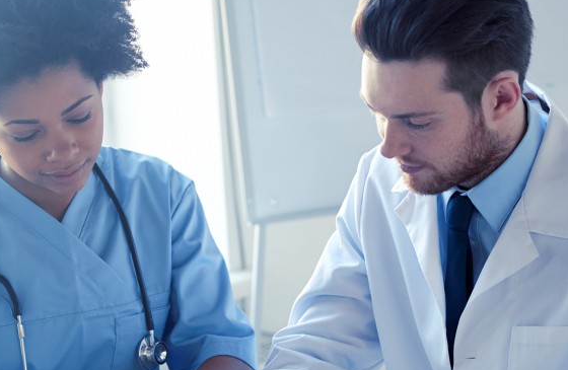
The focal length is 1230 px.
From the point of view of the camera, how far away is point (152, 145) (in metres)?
2.53

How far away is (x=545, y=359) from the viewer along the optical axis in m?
1.38

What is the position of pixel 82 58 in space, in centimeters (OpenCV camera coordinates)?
(-24, -15, 146)

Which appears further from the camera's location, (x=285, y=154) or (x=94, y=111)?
(x=285, y=154)

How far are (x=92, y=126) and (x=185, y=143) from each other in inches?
39.3

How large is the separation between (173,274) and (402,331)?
30 cm

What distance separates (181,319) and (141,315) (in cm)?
5

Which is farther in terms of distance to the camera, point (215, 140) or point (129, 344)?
point (215, 140)

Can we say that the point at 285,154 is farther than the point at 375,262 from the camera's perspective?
Yes

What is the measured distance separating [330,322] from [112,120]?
1.13 m

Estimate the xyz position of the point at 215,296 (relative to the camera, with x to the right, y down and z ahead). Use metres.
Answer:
(-0.09, 0.14, 1.58)

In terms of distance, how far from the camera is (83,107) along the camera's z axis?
1.46 m

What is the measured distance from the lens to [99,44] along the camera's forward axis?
1.47m

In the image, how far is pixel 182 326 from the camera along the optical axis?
5.18 feet

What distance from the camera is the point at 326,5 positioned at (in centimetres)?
204

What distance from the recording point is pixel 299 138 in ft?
6.74

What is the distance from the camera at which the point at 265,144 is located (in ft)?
6.69

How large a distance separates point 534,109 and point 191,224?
462 millimetres

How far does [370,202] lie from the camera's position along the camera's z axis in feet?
5.25

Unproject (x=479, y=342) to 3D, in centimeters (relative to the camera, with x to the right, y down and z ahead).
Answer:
(22, 18, 141)
